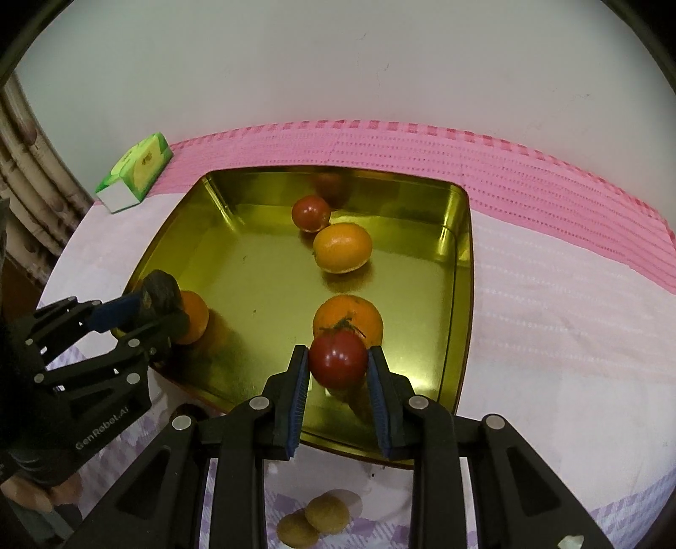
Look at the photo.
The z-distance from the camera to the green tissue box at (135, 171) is 28.5 cm.
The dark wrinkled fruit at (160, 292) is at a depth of 13.7 cm.
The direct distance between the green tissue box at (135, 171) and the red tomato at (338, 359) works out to 41.7 cm.
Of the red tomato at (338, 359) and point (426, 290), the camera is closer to the red tomato at (338, 359).
